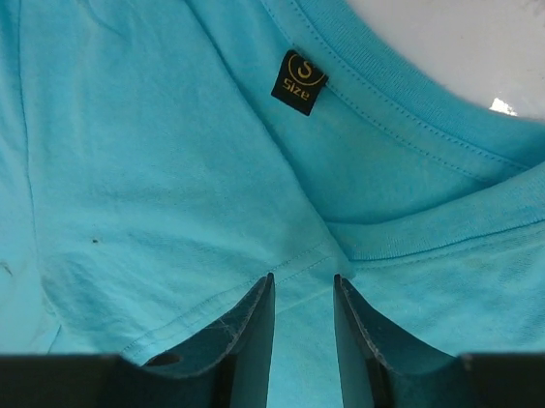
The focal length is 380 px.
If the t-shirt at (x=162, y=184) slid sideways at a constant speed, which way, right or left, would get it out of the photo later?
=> right
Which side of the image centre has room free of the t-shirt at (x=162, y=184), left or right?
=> right
